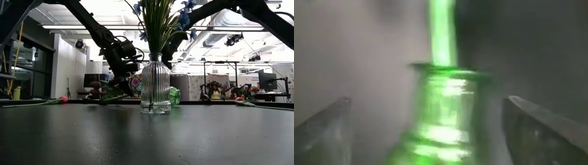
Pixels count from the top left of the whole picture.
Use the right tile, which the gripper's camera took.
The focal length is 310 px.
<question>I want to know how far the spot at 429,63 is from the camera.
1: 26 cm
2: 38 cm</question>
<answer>1</answer>
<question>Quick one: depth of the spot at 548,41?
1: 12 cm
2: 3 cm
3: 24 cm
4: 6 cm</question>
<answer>3</answer>
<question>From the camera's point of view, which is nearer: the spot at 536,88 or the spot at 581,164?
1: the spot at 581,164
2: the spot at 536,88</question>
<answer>1</answer>
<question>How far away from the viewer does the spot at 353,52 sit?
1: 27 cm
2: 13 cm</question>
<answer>1</answer>
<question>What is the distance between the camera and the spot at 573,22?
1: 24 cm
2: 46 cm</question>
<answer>1</answer>
